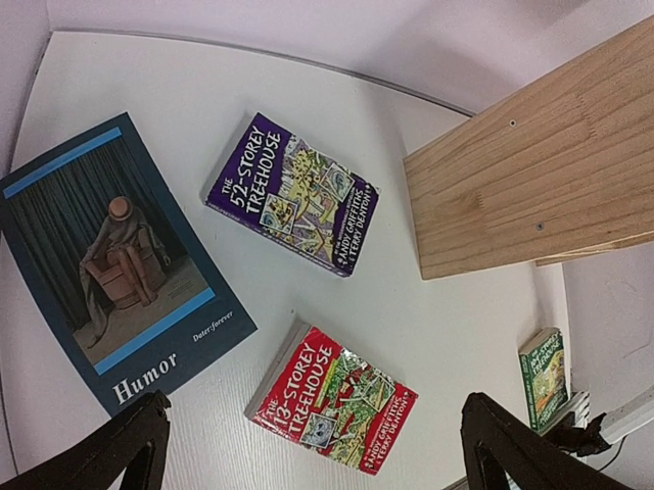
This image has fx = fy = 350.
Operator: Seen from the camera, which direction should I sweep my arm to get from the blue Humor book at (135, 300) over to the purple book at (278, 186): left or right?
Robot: Right.
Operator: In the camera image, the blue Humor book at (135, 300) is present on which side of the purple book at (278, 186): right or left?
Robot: Left.
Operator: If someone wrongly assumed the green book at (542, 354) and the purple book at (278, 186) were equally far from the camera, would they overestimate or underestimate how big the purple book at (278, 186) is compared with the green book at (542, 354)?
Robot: Overestimate.
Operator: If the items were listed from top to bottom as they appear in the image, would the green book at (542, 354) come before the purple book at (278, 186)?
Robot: No.
